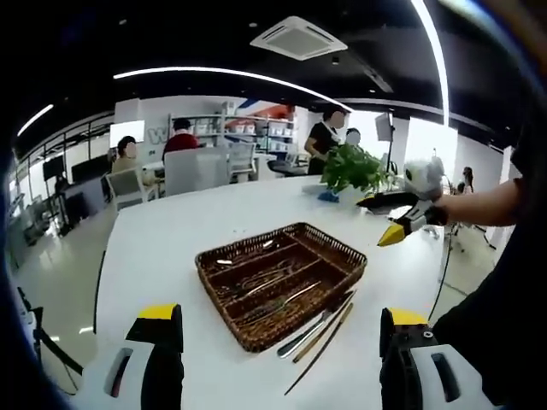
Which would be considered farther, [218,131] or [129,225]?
[218,131]

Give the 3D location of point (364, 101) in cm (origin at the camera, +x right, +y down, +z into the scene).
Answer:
(233.4, -344.1, 392.4)

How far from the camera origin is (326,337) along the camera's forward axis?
26.7cm

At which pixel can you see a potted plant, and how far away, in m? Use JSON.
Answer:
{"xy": [355, 166], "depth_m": 0.741}

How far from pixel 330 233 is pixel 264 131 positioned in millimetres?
3956

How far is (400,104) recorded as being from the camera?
314.3 cm

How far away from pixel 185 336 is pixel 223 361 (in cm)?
8.5

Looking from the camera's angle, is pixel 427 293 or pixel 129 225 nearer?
pixel 427 293

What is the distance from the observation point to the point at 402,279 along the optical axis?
0.403 m

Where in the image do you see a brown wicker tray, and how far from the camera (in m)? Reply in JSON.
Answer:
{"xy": [342, 254], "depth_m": 0.475}

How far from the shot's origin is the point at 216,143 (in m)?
4.921

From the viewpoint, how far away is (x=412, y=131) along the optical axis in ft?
11.337

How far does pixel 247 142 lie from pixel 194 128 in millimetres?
1786

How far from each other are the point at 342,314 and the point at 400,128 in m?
5.448

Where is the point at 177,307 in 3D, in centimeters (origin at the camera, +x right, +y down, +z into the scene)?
(-6.7, 5.5, 9.0)

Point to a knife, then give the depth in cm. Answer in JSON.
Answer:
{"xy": [302, 337], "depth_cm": 26.6}

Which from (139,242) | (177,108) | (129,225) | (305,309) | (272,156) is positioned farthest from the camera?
(177,108)

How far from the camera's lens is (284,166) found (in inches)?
88.16

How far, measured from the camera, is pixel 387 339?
69mm

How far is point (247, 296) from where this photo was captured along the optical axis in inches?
11.63
